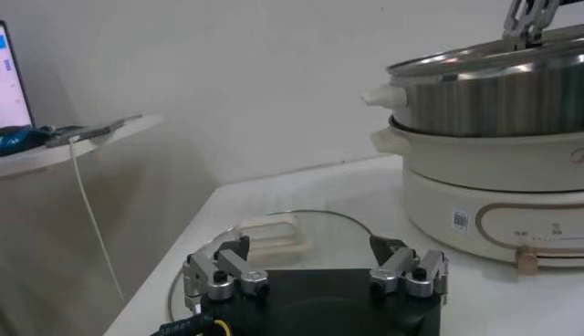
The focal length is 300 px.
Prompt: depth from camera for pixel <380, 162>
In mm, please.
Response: Somewhere near 702 mm.

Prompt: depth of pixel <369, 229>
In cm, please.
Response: 44.8 cm or so.

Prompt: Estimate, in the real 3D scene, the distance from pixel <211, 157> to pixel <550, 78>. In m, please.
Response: Approximately 0.681 m.

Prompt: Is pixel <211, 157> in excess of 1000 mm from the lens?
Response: no

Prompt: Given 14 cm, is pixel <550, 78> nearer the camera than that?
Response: no

